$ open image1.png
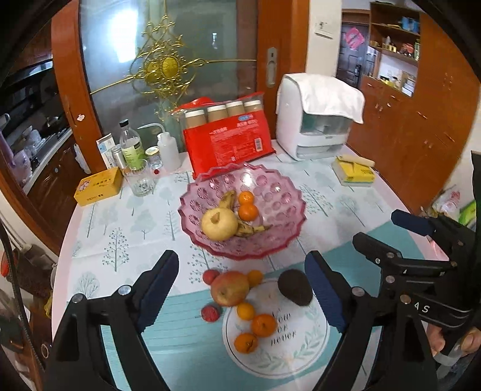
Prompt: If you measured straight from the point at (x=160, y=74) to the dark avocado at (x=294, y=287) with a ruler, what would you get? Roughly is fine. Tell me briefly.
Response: Estimated: 692 mm.

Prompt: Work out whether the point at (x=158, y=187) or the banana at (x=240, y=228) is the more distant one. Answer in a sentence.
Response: The point at (x=158, y=187) is more distant.

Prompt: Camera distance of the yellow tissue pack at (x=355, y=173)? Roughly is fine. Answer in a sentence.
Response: It's about 505 mm away.

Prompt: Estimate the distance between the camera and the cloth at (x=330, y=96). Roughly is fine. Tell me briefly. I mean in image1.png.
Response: 443 mm.

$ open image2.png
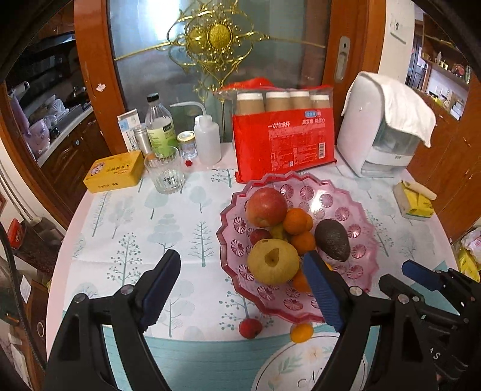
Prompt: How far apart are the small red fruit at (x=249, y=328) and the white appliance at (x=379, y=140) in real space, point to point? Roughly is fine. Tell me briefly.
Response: ~492 mm

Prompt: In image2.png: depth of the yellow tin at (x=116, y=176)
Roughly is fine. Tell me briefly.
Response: 403 mm, roughly.

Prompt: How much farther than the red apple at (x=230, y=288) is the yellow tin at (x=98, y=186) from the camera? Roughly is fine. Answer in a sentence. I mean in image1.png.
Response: The yellow tin at (x=98, y=186) is farther by 198 mm.

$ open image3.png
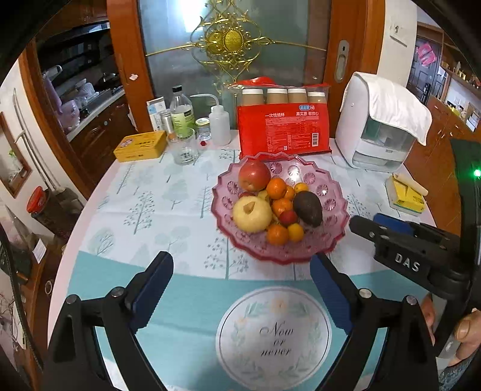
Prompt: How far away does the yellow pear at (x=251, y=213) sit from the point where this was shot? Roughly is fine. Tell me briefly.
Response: Estimated at 316 mm.

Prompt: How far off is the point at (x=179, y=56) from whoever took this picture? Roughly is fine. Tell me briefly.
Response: 446 mm.

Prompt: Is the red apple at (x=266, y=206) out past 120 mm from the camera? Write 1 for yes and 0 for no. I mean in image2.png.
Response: 1

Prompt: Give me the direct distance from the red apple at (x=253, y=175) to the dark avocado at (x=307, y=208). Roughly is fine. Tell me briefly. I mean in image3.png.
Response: Somewhere around 127 mm.

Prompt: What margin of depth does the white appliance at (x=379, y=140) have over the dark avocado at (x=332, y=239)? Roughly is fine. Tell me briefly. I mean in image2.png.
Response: By about 72 mm.

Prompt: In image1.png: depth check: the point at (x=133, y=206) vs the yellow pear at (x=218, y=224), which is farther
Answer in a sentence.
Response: The point at (x=133, y=206) is further.

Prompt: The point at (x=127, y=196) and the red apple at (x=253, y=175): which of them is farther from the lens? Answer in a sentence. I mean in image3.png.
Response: It would be the point at (x=127, y=196).

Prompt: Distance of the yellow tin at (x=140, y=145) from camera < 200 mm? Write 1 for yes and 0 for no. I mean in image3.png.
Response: 0

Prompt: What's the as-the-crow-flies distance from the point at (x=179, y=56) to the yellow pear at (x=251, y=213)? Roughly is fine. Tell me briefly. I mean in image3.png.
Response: 572 mm

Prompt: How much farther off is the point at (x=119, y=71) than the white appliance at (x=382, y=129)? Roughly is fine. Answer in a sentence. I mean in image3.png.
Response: I'd say 78 mm.

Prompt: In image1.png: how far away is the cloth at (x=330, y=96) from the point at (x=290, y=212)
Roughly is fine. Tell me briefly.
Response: 384 mm

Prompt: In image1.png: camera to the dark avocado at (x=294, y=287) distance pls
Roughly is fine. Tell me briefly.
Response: Estimated at 289 mm.

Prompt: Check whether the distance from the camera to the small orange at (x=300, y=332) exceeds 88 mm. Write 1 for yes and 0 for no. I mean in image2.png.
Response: 1

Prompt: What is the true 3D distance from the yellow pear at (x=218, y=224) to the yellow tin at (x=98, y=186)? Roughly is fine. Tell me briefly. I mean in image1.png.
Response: Around 453 mm, point to point.

